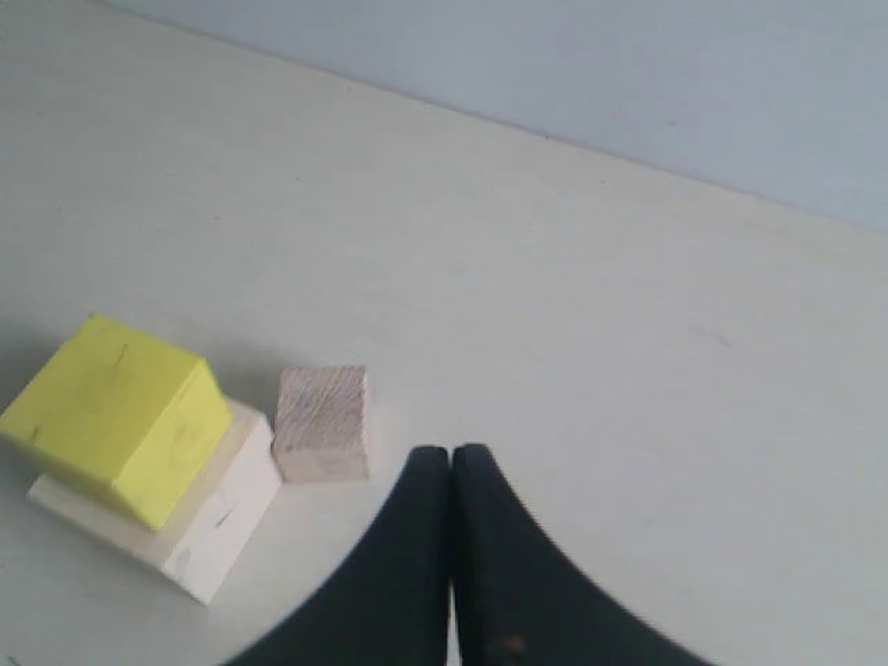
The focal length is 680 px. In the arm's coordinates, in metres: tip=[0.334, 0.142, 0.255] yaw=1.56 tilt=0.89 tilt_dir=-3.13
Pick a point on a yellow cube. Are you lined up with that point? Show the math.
Yellow cube: pixel (125, 415)
Going straight down, the gripper lands at: (443, 639)
Error right in the picture ≈ -0.132 m
Error up in the picture ≈ 0.073 m
Picture right, in the arm's axes = (cos(yaw), sin(yaw)) = (cos(1.56), sin(1.56)) = (0.011, 1.000)
Picture up, in the arm's axes = (-sin(yaw), cos(yaw)) = (-1.000, 0.011)
Move = error right × picture right + error up × picture up = -0.132 × (0.011, 1.000) + 0.073 × (-1.000, 0.011) = (-0.074, -0.131) m
Target = tip + move = (0.334, 0.142) + (-0.074, -0.131) = (0.260, 0.011) m
Length of the move = √((-0.074)² + (-0.131)²) = 0.150 m
Lined up (within 0.02 m)? 0.150 ≥ 0.02, so no
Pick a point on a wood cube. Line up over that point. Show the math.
Wood cube: pixel (322, 401)
Going straight down, the gripper lands at: (443, 639)
Error right in the picture ≈ -0.069 m
Error up in the picture ≈ 0.118 m
Picture right, in the arm's axes = (cos(yaw), sin(yaw)) = (cos(1.56), sin(1.56)) = (0.011, 1.000)
Picture up, in the arm's axes = (-sin(yaw), cos(yaw)) = (-1.000, 0.011)
Move = error right × picture right + error up × picture up = -0.069 × (0.011, 1.000) + 0.118 × (-1.000, 0.011) = (-0.119, -0.068) m
Target = tip + move = (0.334, 0.142) + (-0.119, -0.068) = (0.215, 0.074) m
Length of the move = √((-0.119)² + (-0.068)²) = 0.137 m
Lined up already (within 0.02 m)? 0.137 ≥ 0.02, so no
